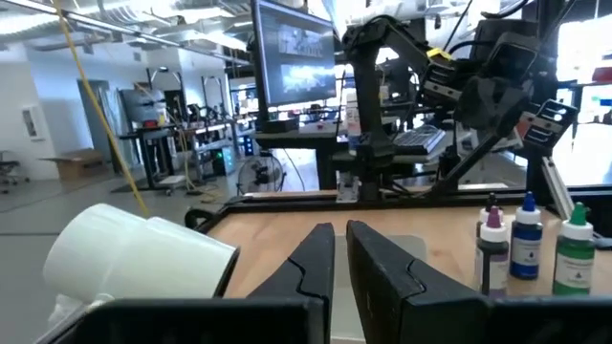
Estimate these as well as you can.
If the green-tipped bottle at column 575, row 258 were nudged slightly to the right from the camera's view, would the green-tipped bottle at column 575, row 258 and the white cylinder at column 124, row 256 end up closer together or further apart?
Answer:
further apart
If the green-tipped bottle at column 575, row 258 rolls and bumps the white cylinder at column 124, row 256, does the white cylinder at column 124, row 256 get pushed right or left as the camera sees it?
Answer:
left
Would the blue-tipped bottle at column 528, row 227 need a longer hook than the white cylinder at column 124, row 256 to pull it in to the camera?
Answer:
yes
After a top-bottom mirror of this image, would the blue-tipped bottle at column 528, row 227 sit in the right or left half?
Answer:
right
